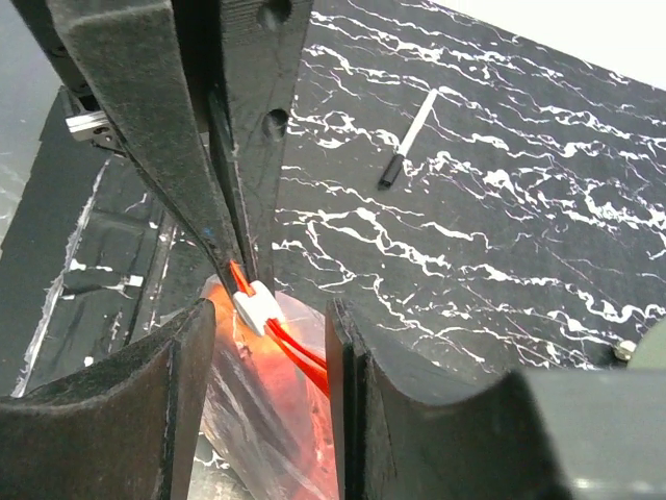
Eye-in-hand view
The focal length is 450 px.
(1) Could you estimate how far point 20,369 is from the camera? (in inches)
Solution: 12.6 in
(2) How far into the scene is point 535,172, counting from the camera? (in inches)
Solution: 23.2 in
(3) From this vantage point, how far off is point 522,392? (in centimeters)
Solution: 3.9 cm
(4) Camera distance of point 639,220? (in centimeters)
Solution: 62.7 cm
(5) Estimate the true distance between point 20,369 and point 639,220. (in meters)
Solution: 0.721 m
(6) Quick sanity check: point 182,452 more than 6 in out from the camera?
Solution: no
